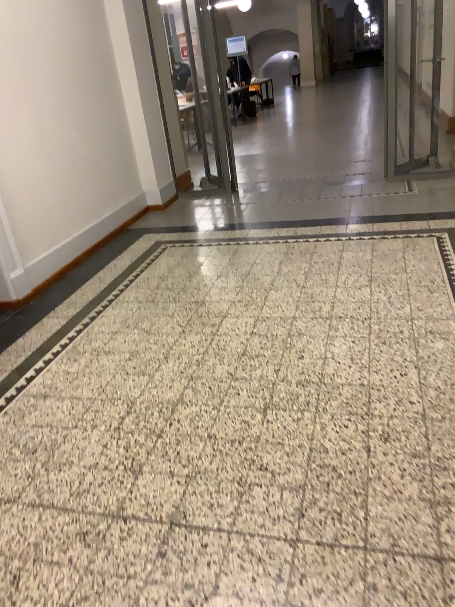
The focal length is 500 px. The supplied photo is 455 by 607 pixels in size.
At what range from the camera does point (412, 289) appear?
290 centimetres

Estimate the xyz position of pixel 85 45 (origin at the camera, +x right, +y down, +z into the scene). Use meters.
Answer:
(-1.21, -2.17, 4.34)

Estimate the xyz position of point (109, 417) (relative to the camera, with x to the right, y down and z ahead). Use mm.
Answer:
(-506, 519, 2172)

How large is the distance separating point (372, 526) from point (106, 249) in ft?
11.0

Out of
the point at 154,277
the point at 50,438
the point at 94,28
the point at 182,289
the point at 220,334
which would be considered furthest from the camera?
the point at 94,28

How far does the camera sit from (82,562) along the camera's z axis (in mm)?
1524

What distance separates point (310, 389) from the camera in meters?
2.17

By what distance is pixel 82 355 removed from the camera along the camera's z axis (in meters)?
2.69

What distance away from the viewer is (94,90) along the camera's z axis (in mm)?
4461

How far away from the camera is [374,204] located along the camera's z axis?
14.5ft

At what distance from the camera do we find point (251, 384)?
227 cm

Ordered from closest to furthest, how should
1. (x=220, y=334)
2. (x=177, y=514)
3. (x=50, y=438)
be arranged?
(x=177, y=514), (x=50, y=438), (x=220, y=334)

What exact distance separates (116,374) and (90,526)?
92 cm

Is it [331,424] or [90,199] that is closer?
[331,424]

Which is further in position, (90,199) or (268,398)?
(90,199)

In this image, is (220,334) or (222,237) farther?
(222,237)

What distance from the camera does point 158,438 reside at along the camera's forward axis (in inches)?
78.8

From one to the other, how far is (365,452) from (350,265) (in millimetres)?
1762

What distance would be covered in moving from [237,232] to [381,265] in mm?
1415

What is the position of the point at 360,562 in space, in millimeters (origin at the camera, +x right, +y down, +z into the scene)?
(374, 741, 1409)

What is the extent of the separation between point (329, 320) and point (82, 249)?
2.39m

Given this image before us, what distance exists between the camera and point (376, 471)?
1.70 metres

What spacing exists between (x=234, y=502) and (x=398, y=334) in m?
1.26
